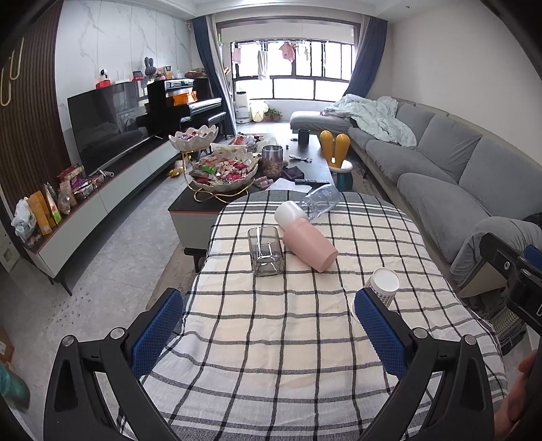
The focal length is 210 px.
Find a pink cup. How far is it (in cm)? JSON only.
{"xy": [301, 236], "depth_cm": 41.7}
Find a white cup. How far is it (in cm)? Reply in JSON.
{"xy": [382, 281], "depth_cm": 28.5}
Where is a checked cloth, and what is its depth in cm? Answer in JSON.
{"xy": [273, 357], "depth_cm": 28.4}
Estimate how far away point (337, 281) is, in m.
0.401
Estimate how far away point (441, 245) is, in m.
0.686
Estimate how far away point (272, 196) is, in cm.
64.9
